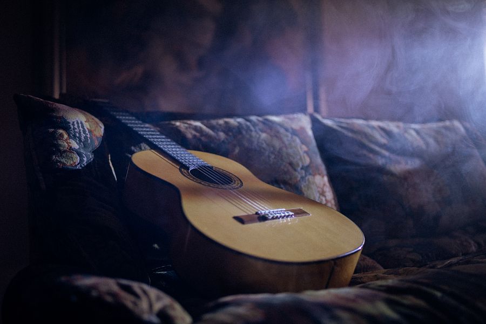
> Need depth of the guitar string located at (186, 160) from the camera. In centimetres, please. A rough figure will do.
134 centimetres
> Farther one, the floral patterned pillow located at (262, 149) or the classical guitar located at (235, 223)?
the floral patterned pillow
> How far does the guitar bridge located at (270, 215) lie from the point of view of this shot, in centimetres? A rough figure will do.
108 centimetres
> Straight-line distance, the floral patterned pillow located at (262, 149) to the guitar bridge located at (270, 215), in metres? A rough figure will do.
0.52 metres
